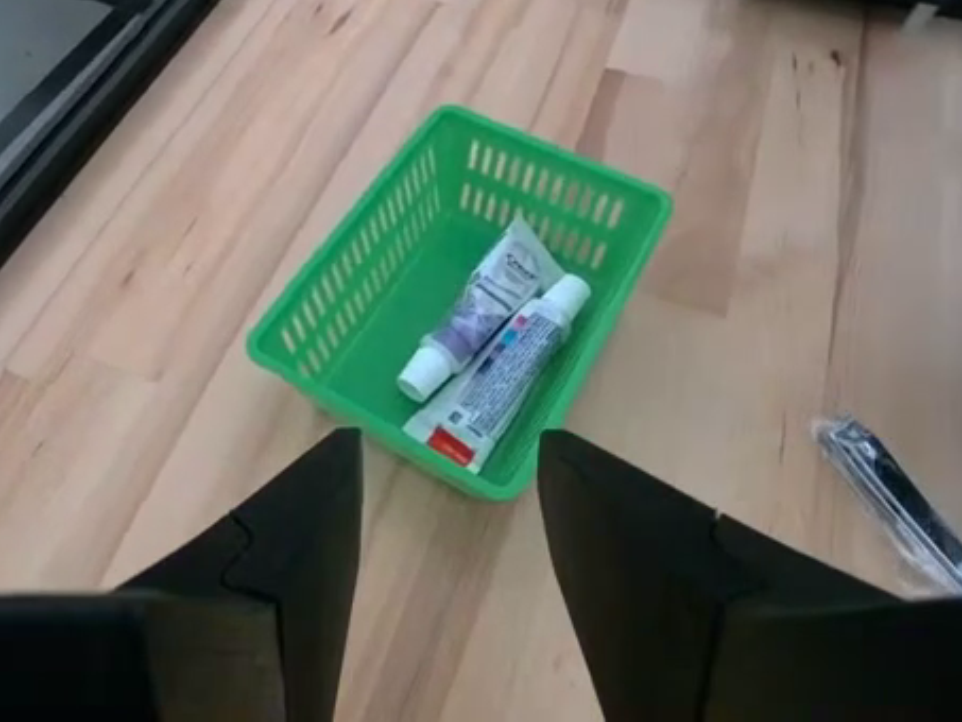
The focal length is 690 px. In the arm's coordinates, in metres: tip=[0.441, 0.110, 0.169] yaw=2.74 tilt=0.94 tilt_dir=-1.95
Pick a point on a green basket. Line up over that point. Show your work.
Green basket: at (474, 173)
Spot straight below the gripper: (432, 659)
Gap right in the image ≈ 0.024 m
Gap up in the image ≈ 0.198 m
Image right, in the arm's axes = (cos(yaw), sin(yaw)) = (cos(2.74), sin(2.74)) = (-0.920, 0.391)
Image up, in the arm's axes = (-sin(yaw), cos(yaw)) = (-0.391, -0.920)
Move = gap right * image right + gap up * image up = 0.024 * (-0.920, 0.391) + 0.198 * (-0.391, -0.920) = (-0.099, -0.173) m
New position = tip + move = (0.441, 0.110) + (-0.099, -0.173) = (0.342, -0.063) m
Length of the move = sqrt((-0.099)^2 + (-0.173)^2) = 0.199 m
Already lined up (within 0.02 m)? 0.199 >= 0.02, so no
